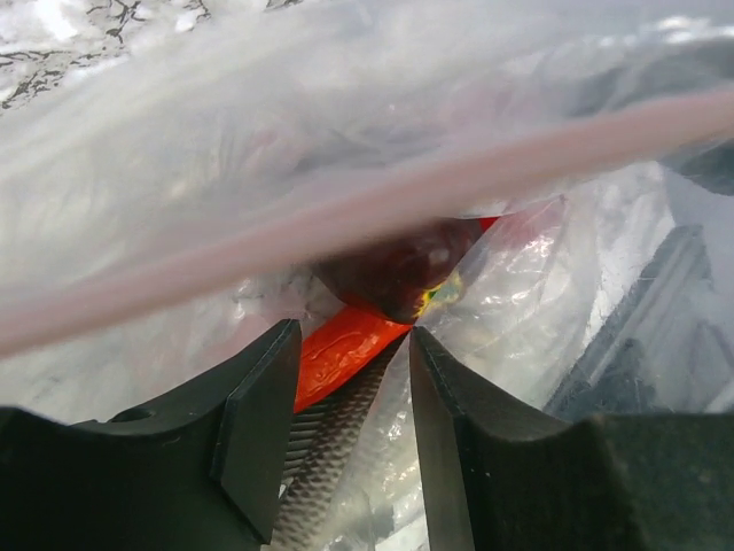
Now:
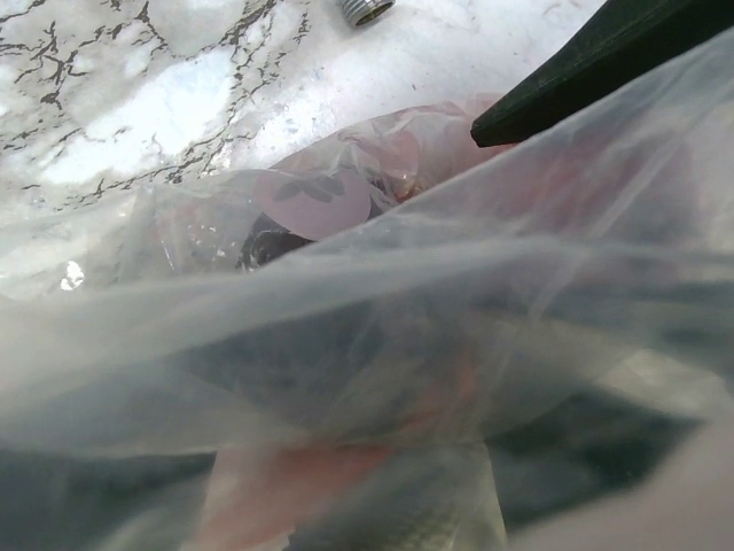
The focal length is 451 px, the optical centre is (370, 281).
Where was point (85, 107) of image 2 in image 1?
[141, 46]
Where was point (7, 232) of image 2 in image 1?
[63, 133]
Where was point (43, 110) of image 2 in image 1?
[106, 40]
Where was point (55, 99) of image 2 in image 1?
[118, 34]
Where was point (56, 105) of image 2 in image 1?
[118, 39]
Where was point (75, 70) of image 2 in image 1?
[136, 16]
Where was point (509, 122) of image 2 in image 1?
moved
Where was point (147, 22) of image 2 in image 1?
out of view
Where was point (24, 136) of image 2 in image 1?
[89, 57]
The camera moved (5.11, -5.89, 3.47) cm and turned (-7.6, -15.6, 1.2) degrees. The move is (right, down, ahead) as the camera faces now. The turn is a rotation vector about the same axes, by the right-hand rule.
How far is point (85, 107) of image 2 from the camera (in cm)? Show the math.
Match in image 1: (141, 46)
Lens distortion: small
Corrected for the turn = (141, 46) rotated by (7.6, 15.6, -1.2) degrees = (263, -4)
Disparity in x = 263 - 85 = 178 px
Pixels from centre = 263 - 370 = -107 px
Depth = (focal length * move right - pixels from centre * move ahead) / disparity = (451 * 5.11 - (-107) * 3.47) / 178 = (2304.61 - (-371.29)) / 178 = 2675.9 / 178 = 15.0 cm
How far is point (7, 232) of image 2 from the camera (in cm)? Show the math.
Match in image 1: (63, 133)
Lens distortion: small
Corrected for the turn = (63, 133) rotated by (7.6, 15.6, -1.2) degrees = (205, 93)
Disparity in x = 205 - 7 = 198 px
Pixels from centre = 205 - 370 = -165 px
Depth = (focal length * move right - pixels from centre * move ahead) / disparity = (451 * 5.11 - (-165) * 3.47) / 198 = (2304.61 - (-572.55)) / 198 = 2877.16 / 198 = 14.5 cm
